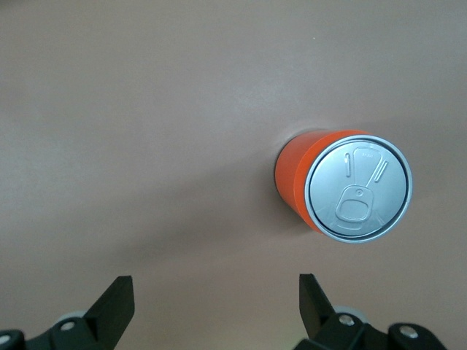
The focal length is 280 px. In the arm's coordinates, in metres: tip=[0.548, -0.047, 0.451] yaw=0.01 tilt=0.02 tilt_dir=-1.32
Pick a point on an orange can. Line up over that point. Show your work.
Orange can: pixel (343, 189)
Going straight down, the gripper lands at: (227, 176)
Gap right in the image ≈ 0.176 m
Gap up in the image ≈ 0.003 m
Image right, in the arm's axes = (cos(yaw), sin(yaw)) = (cos(0.01), sin(0.01)) = (1.000, 0.010)
Image up, in the arm's axes = (-sin(yaw), cos(yaw)) = (-0.010, 1.000)
Move = gap right · image right + gap up · image up = 0.176 · (1.000, 0.010) + 0.003 · (-0.010, 1.000) = (0.176, 0.005) m
Goal = tip + move = (0.548, -0.047) + (0.176, 0.005) = (0.724, -0.042) m
Length of the move = √(0.176² + 0.005²) = 0.176 m
Lined up to begin with (within 0.02 m)? 0.176 ≥ 0.02, so no
